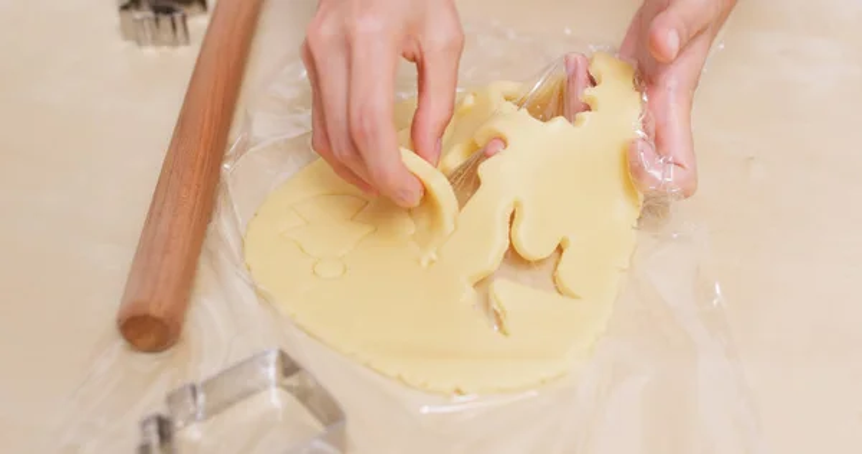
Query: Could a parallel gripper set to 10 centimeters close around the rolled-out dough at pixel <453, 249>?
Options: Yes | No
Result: No
